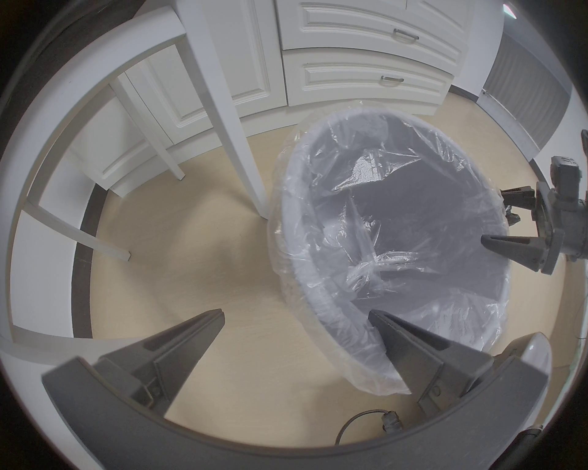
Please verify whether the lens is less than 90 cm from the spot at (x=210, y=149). yes
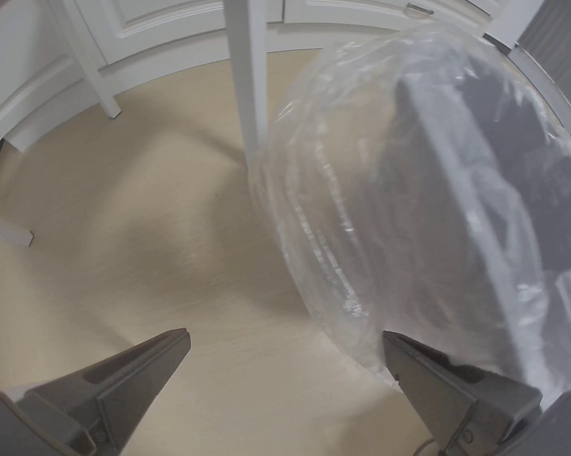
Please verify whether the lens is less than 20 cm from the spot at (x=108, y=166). no
